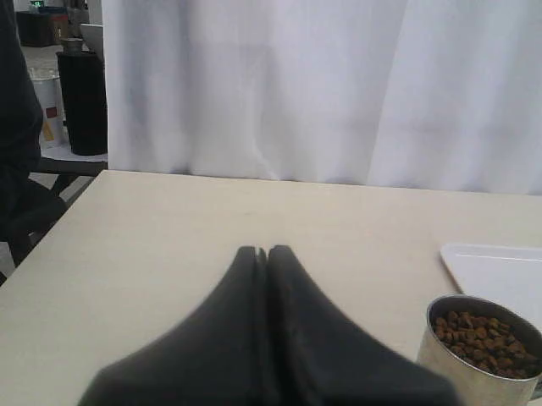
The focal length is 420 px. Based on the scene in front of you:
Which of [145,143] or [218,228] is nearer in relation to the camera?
[218,228]

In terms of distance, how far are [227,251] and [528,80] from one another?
51.0 cm

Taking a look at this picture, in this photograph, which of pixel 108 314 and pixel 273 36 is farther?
pixel 273 36

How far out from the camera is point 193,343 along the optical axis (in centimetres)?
6.7

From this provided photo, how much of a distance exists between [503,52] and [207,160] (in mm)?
468

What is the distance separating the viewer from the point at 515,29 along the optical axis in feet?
1.943

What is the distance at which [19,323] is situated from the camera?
1.234 feet

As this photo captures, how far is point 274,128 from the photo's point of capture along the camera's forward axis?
2.132ft

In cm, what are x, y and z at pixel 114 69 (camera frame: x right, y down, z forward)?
(-22.5, -16.7, 61.2)

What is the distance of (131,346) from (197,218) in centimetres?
22.2

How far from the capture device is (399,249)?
52.4 centimetres

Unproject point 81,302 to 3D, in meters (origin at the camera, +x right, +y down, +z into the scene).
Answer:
(-0.180, 0.114, 0.405)

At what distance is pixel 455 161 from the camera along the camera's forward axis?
0.680 m

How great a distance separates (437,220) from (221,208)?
310 millimetres

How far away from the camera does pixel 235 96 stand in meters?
0.628

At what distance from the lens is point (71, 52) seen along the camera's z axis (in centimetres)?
81.9

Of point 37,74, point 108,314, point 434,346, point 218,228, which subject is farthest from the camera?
point 37,74

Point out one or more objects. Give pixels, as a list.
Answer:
- white can (47, 111)
